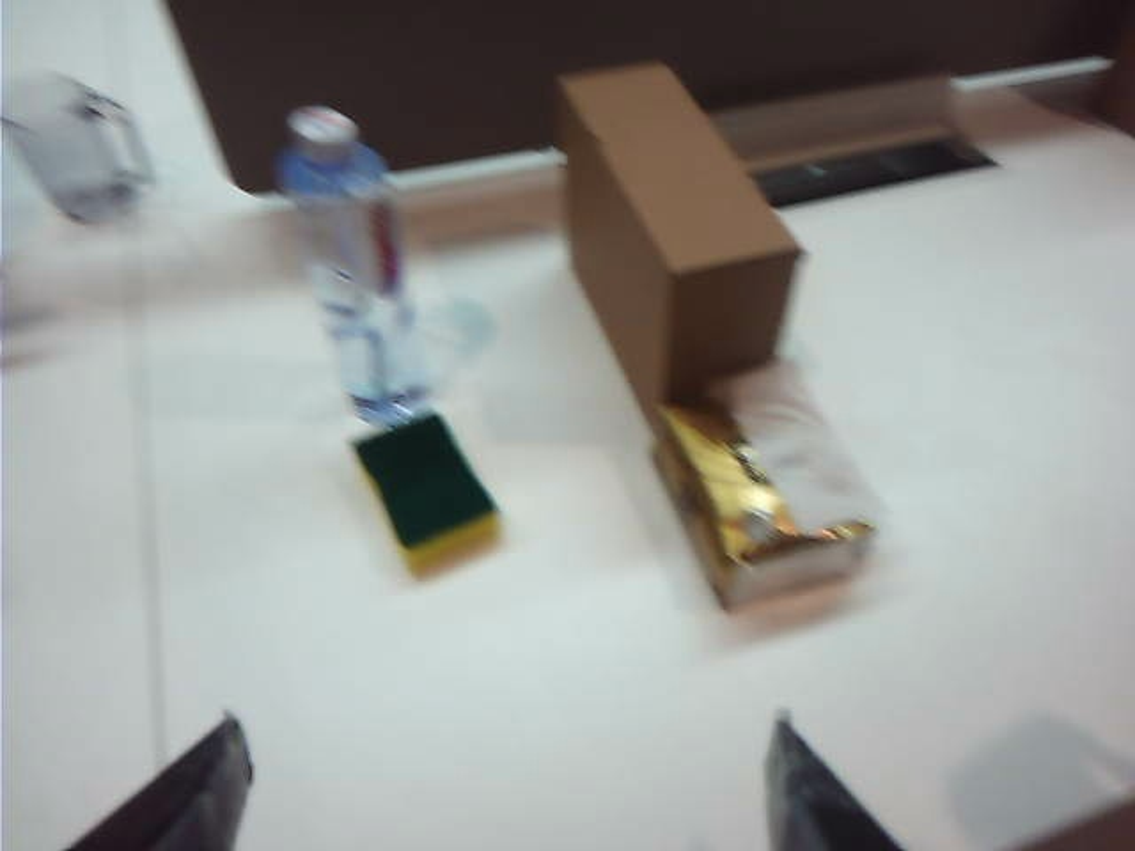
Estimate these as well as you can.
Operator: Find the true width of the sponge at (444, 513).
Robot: approx. 6.3 cm
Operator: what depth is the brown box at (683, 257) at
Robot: approx. 50.1 cm
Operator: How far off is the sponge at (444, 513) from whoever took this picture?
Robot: approx. 55.0 cm
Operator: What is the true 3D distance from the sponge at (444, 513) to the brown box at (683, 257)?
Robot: approx. 23.3 cm
